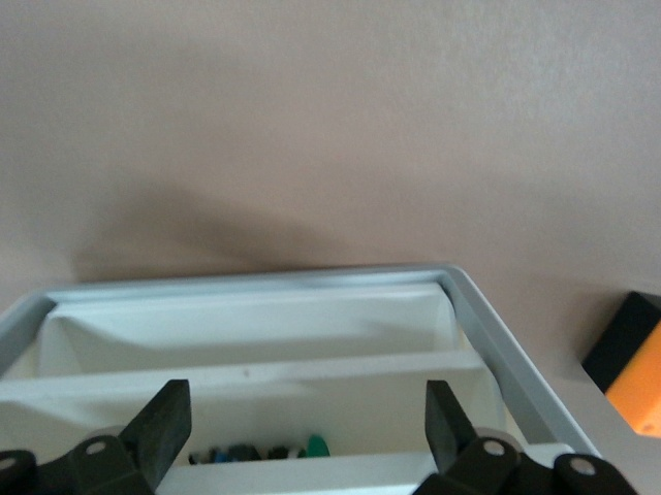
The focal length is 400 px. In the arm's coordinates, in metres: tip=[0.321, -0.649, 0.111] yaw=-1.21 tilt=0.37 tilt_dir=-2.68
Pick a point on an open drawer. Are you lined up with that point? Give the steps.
Open drawer: pixel (310, 285)
Going straight down, the gripper lands at: (310, 273)
Offset right in the picture ≈ 0.000 m
Offset up in the picture ≈ -0.006 m
Picture right, in the arm's axes = (cos(yaw), sin(yaw)) = (cos(-1.21), sin(-1.21)) = (0.353, -0.936)
Picture up, in the arm's axes = (-sin(yaw), cos(yaw)) = (0.936, 0.353)
Move = offset right × picture right + offset up × picture up = 0.000 × (0.353, -0.936) + (-0.006) × (0.936, 0.353) = (-0.006, -0.002) m
Target = tip + move = (0.321, -0.649) + (-0.006, -0.002) = (0.315, -0.651) m
Length of the move = √((-0.006)² + (-0.002)²) = 0.006 m
Lined up (within 0.02 m)? 0.006 < 0.02, so yes
